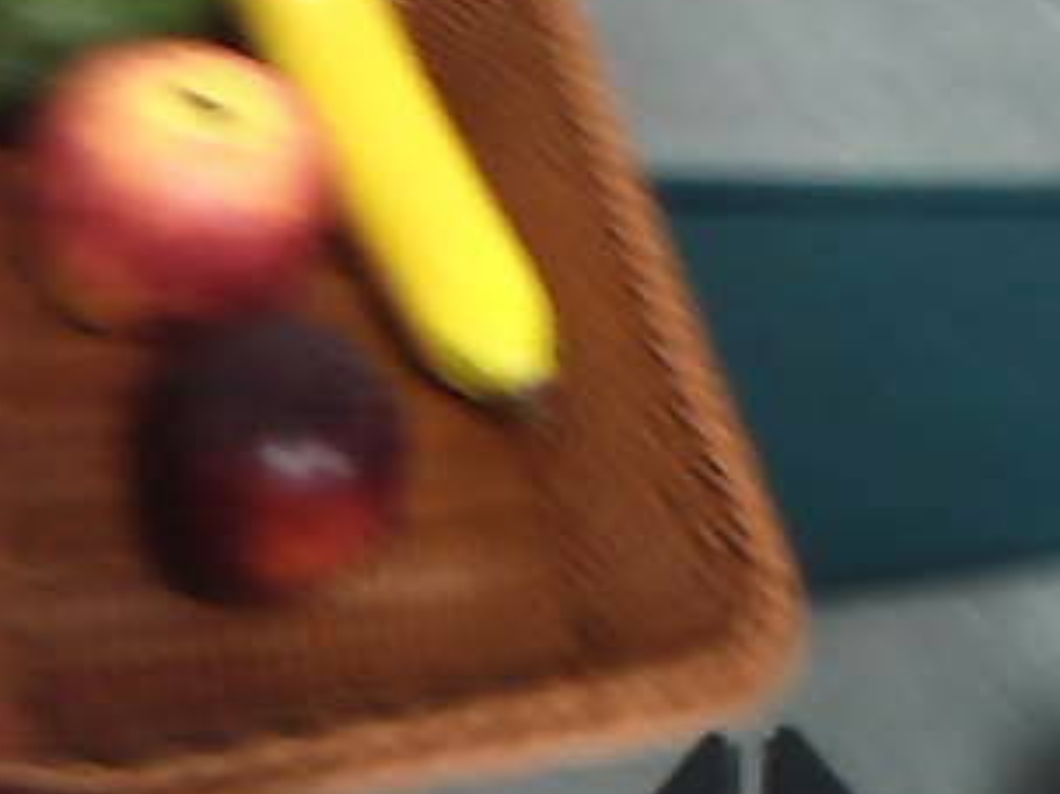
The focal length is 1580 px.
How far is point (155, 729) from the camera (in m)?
0.358
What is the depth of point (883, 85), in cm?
62.5
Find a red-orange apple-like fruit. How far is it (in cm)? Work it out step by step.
Location: (173, 176)
Endpoints: (26, 180), (327, 180)
Size in the image = 327 - 26 = 301 px
Real size ≈ 6.9 cm
Depth = focal length * real size / size in the image = 1580 * 6.9 / 301 = 36.2 cm
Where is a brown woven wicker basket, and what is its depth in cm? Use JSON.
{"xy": [620, 606], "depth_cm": 40.2}
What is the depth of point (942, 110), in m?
0.631
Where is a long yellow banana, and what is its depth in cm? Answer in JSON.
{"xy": [362, 78], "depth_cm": 42.9}
